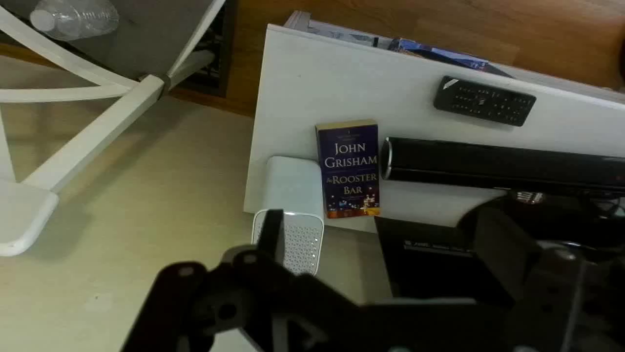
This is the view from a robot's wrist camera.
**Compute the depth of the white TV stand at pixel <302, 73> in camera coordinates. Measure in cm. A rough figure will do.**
~60 cm

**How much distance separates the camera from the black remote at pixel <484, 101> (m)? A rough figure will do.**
~0.60 m

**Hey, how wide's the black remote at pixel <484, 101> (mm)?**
~56 mm

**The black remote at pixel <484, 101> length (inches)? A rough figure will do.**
~7 in

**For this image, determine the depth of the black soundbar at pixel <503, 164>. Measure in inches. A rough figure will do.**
~24 in

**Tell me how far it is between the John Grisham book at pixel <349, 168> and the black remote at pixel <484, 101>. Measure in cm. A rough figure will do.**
~26 cm

